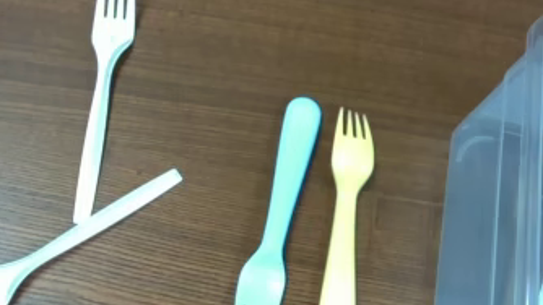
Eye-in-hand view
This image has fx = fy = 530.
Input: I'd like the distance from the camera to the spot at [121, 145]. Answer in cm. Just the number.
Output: 31
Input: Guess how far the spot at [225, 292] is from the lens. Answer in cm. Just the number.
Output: 29
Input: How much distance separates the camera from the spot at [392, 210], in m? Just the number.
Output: 0.33
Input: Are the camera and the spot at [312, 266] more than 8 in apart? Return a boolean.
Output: True
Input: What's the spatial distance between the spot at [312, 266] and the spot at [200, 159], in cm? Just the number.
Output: 9
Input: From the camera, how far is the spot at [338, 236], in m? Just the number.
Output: 0.31
